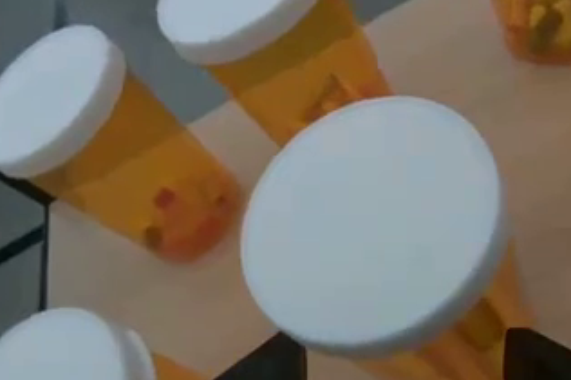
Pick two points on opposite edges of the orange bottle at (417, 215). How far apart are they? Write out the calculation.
Actual span: about 4.0 cm
Edges: (349, 357), (464, 119)
Apparent span = sqrt((464 - 349)^2 + (357 - 119)^2) = 264 px
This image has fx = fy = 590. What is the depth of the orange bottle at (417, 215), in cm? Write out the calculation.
Distance = focal length * actual span / apparent span = 590 * 4.0 / 264 = 8.9 cm
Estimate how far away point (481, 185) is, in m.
0.083
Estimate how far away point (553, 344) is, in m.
0.096
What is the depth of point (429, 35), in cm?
19.4
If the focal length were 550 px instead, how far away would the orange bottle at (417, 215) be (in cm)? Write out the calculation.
Distance = focal length * actual span / apparent span = 550 * 4.0 / 264 = 8.3 cm
